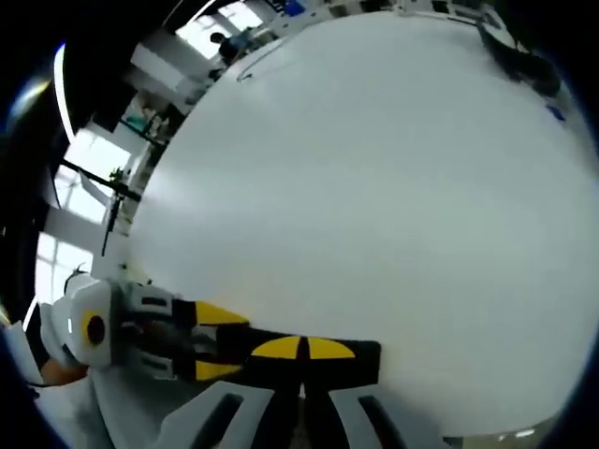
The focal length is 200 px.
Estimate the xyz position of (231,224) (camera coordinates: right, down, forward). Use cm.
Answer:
(-8.6, -2.0, 23.3)

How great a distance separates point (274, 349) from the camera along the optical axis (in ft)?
0.27

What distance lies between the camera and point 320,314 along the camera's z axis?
0.15 metres

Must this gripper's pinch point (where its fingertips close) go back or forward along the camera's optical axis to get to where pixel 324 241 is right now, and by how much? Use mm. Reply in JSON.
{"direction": "forward", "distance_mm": 37}

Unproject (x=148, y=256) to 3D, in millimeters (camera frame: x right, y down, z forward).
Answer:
(-373, 40, 376)

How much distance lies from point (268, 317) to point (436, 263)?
14.7 cm

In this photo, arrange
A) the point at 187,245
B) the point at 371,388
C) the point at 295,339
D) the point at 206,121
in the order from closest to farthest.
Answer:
the point at 371,388 → the point at 295,339 → the point at 187,245 → the point at 206,121

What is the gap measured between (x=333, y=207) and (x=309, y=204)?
25 mm

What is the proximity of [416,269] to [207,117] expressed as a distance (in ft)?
2.17

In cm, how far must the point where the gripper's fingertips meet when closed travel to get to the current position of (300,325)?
3.1

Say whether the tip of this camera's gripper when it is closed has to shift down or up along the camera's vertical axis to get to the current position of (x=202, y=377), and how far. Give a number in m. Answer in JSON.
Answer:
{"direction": "down", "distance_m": 0.047}

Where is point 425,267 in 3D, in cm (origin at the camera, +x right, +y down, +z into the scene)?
(8.7, 1.9, 11.9)

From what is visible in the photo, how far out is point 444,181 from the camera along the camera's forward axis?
0.413 feet

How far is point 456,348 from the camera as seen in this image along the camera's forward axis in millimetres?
89

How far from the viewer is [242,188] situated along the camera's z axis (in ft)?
0.80

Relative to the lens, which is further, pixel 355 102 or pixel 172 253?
pixel 172 253

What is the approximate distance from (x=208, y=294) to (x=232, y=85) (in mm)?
686

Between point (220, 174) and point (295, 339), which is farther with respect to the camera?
point (220, 174)

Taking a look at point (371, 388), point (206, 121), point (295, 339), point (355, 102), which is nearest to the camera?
point (371, 388)

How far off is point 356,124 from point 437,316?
200 millimetres

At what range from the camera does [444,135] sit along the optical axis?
132mm

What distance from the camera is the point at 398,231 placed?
0.448ft

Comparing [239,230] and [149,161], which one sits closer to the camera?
[239,230]

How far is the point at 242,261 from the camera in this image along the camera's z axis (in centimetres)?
20.5

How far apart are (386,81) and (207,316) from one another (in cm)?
33.2

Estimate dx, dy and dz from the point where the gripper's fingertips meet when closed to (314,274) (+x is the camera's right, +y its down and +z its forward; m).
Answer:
(0.000, -0.027, 0.033)

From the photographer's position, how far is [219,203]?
262 mm
